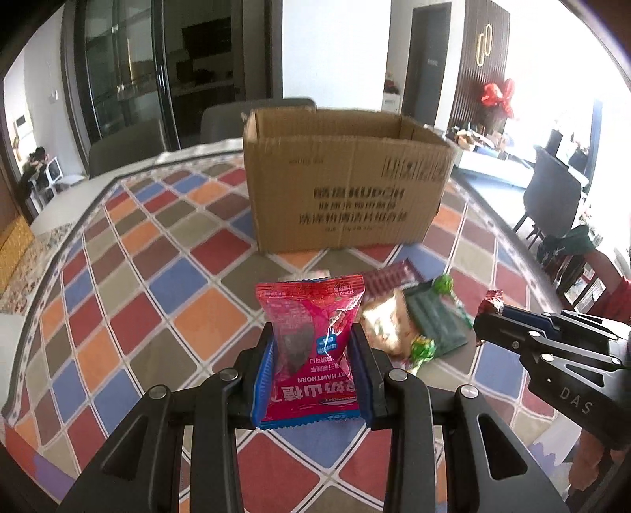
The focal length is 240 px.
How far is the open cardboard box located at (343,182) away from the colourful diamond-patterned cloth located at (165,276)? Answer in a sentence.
The vector from the open cardboard box located at (343,182) to the colourful diamond-patterned cloth located at (165,276) has a length of 25 centimetres.

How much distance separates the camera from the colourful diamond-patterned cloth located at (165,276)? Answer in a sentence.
The scene depth at the colourful diamond-patterned cloth located at (165,276) is 28 centimetres.

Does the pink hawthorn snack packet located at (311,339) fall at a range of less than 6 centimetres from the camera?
no

